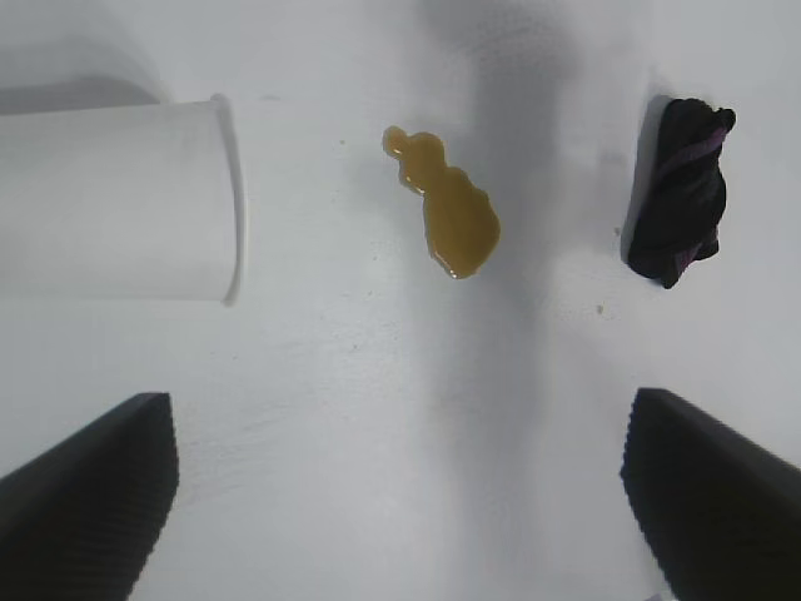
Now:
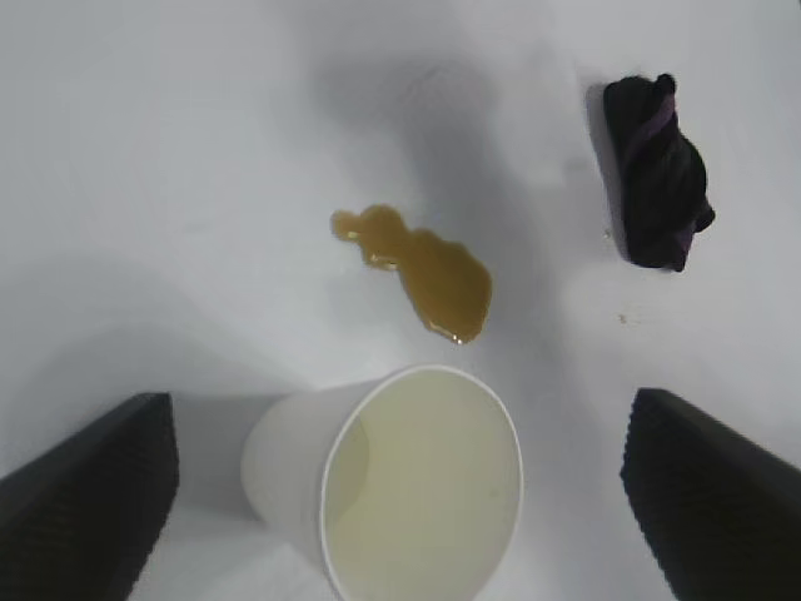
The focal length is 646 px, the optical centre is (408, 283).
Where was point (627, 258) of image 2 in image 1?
[625, 260]
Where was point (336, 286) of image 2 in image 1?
[368, 190]
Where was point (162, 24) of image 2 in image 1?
out of view
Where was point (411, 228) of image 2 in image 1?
[448, 164]
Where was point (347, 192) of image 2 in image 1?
[406, 113]
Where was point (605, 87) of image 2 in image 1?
[670, 100]
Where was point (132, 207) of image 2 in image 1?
[225, 61]
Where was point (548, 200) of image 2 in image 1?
[577, 183]
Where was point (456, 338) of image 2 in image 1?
[452, 272]
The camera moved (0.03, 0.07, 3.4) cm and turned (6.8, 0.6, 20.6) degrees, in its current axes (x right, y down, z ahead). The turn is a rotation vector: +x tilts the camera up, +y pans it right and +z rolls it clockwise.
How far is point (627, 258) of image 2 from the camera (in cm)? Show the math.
Match in image 1: (625, 260)
Lens distortion: small
With the camera's turn undone = (625, 260) rotated by (-6.8, -0.6, -20.6) degrees = (609, 262)
Disparity in x = 609 - 627 = -18 px
Pixels from centre = 609 - 408 = 201 px
Depth = (focal length × move right - pixels from centre × move ahead) / disparity = (646 × 0.03 - 201 × 3.4) / (-18) = (19.38 - 683.4) / (-18) = -664.02 / (-18) = 36.9 cm
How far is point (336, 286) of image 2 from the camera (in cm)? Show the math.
Match in image 1: (368, 190)
Lens distortion: small
With the camera's turn undone = (368, 190) rotated by (-6.8, -0.6, -20.6) degrees = (345, 287)
Disparity in x = 345 - 336 = 9 px, too small to triangulate
Depth by eye ≈ 25.0 cm
